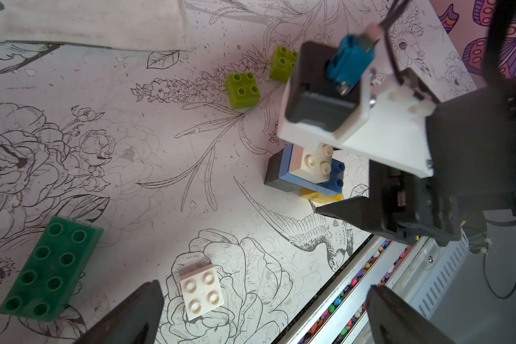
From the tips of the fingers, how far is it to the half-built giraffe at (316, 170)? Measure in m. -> about 0.12 meters
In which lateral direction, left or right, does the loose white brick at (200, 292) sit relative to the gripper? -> left
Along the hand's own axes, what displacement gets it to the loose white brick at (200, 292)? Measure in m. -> 0.06 meters left, 0.08 meters down, 0.06 meters forward
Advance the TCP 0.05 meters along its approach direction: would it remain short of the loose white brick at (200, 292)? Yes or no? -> yes
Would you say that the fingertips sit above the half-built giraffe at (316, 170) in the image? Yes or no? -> no
